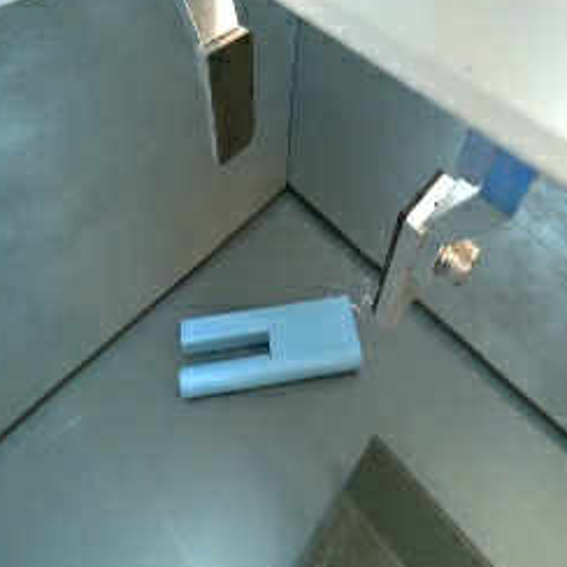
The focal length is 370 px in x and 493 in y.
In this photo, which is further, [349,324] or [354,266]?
[354,266]

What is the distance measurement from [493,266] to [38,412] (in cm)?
39.4

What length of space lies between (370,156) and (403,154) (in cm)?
3.2

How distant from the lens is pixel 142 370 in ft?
1.030

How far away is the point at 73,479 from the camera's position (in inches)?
10.66

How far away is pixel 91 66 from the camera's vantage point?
1.004 feet

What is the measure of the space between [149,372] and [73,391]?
0.211 feet

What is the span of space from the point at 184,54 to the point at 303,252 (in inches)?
7.24

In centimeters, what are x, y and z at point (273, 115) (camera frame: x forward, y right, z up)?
(40.1, -1.1, 13.9)

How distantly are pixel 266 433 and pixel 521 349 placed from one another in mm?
216

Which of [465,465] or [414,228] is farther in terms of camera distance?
[465,465]

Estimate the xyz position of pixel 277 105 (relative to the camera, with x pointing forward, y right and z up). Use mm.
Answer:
(403, -6, 147)

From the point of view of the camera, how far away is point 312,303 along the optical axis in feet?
1.067

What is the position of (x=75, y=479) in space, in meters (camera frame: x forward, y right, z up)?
(0.271, -0.158, -0.112)

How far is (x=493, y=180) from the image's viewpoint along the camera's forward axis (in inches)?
3.47

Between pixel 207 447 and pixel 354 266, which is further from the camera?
pixel 354 266

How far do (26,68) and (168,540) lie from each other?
0.956 feet

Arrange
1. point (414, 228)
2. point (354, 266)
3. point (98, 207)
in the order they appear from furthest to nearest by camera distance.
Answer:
point (354, 266) → point (98, 207) → point (414, 228)

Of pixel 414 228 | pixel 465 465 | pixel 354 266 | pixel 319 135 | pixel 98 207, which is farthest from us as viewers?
pixel 319 135

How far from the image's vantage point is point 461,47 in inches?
2.41

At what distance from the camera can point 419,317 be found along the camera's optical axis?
344mm

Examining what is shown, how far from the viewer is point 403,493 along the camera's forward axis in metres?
0.241

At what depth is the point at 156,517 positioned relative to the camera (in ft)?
0.852
